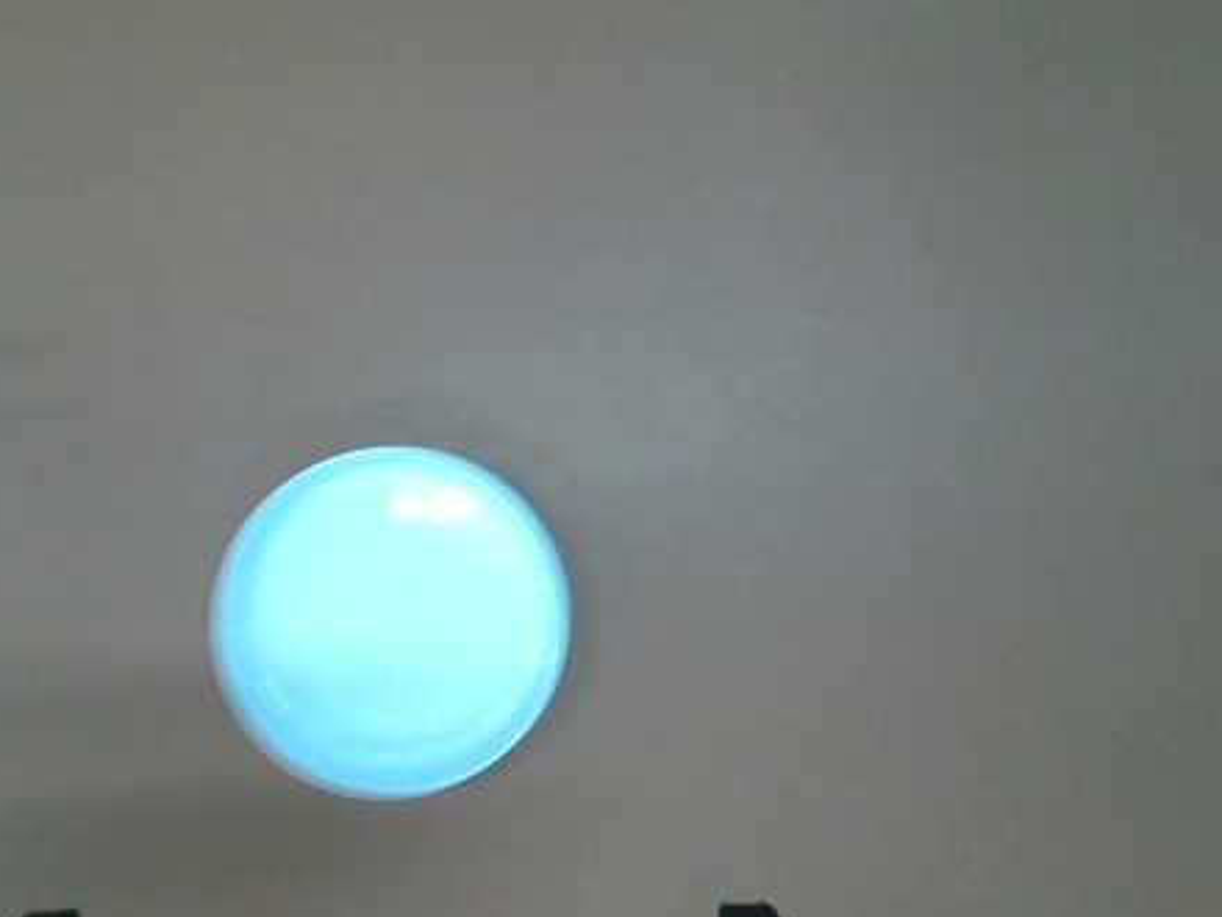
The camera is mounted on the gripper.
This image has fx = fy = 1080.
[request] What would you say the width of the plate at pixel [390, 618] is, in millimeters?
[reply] Just about 193 mm.
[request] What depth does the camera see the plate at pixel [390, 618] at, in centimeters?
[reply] The depth is 58.3 cm.
